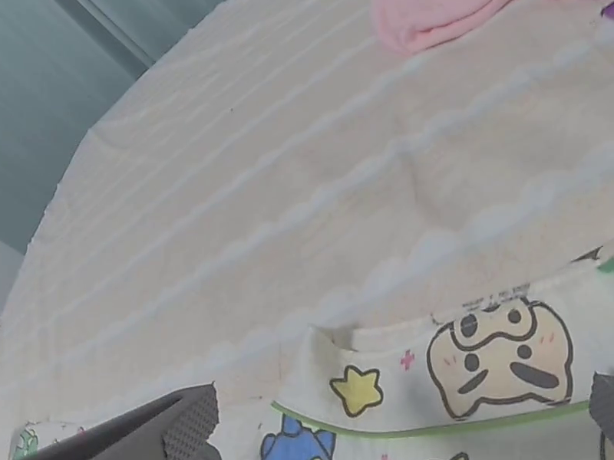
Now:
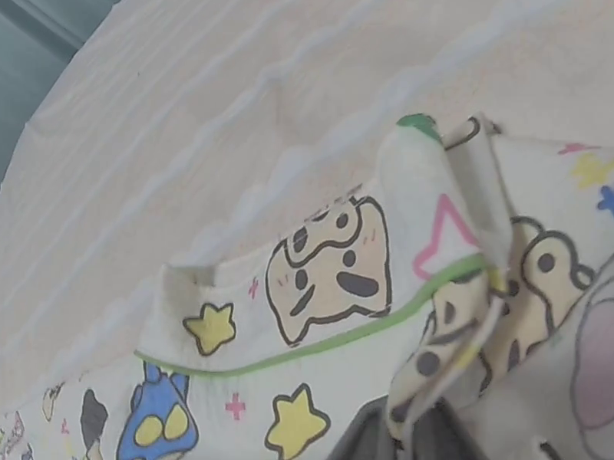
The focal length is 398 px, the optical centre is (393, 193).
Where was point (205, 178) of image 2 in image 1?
[330, 240]
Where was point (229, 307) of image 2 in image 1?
[375, 373]
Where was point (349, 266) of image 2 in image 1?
[524, 358]
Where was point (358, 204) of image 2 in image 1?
[531, 305]
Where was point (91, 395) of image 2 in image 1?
[206, 436]
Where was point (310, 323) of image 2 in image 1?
[480, 402]
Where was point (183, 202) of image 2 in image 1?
[304, 259]
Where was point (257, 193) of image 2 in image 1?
[396, 267]
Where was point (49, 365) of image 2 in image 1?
[127, 388]
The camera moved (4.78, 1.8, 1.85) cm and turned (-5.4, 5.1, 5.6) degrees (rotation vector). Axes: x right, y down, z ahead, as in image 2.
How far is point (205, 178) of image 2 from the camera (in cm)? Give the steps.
Same point in image 1: (330, 240)
Lens distortion: too large to triangulate
Estimated depth ≈ 20.2 cm
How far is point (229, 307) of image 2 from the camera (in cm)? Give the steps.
Same point in image 1: (375, 373)
Lens distortion: too large to triangulate
Estimated depth ≈ 13.4 cm
